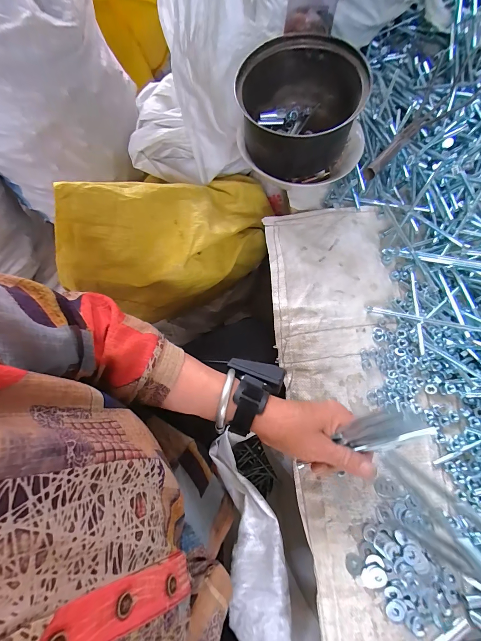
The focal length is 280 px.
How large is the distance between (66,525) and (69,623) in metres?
0.05

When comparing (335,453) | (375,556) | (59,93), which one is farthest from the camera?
(59,93)

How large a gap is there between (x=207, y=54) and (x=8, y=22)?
27.3 cm

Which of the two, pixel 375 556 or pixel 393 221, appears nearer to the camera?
pixel 375 556

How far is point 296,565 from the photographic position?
48.3 cm

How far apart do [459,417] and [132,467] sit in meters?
0.39

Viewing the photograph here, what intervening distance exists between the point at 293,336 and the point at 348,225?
20.7cm

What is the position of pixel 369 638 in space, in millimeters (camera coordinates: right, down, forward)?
(134, 329, 294)

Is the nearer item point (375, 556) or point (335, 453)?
point (335, 453)

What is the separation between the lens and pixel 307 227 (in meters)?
0.46

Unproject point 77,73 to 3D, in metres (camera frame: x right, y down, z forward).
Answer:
(-0.226, -0.343, 0.396)

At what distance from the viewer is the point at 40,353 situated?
229 mm

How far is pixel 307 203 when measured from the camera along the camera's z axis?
1.607 feet

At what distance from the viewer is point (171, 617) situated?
0.693 ft

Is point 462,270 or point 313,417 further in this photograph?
point 462,270

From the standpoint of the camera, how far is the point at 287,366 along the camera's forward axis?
0.39m

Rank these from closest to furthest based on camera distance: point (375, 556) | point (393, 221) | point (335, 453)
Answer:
point (335, 453) < point (375, 556) < point (393, 221)

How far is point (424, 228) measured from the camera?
18.25 inches

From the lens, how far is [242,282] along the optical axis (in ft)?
1.98

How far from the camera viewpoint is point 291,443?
0.29 meters

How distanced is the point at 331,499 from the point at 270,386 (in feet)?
0.50

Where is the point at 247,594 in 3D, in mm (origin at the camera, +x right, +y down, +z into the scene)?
(9, 349, 363)

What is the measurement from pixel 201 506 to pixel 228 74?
2.236 ft
